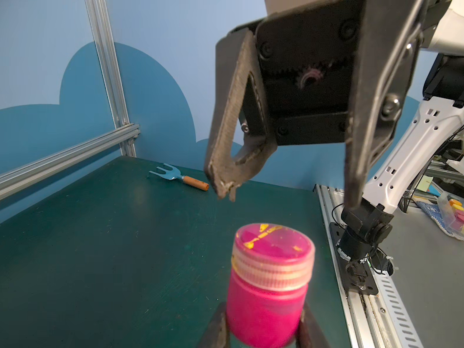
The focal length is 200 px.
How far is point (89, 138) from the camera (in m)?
0.564
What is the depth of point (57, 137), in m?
0.485
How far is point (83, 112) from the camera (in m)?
0.537
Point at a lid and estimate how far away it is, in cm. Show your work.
Location: (273, 254)
Endpoints: (232, 250), (313, 264)
Size in the image = sqrt((313 - 232)^2 + (264 - 250)^2) = 82 px
Real size: about 3.2 cm
Depth = focal length * real size / size in the image = 200 * 3.2 / 82 = 7.8 cm
